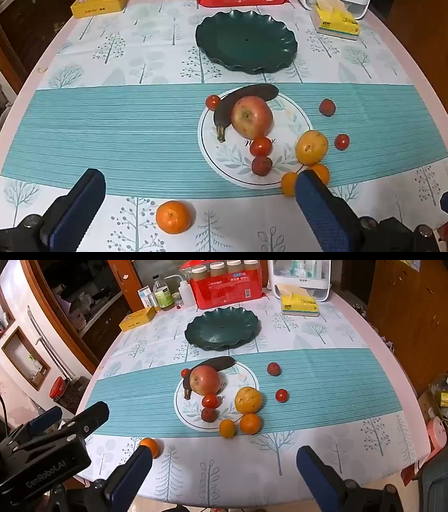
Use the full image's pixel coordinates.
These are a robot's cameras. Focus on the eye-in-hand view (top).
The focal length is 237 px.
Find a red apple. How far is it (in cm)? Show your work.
Location: (251, 116)
Endpoints: (240, 99), (263, 137)
Size in pixels = √((263 - 240)² + (137 - 99)²) = 44 px
Real size ≈ 6.9 cm
Depth = focal length × real size / size in pixels = 237 × 6.9 / 44 = 37.2 cm
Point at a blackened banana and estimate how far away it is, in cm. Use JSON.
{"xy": [226, 108], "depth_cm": 39.6}
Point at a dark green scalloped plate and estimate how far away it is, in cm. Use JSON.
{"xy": [247, 43], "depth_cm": 54.7}
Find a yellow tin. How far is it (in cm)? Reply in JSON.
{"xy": [99, 3], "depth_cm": 67.2}
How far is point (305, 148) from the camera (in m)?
0.33
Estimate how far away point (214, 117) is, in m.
0.40
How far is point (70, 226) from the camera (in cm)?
7.5
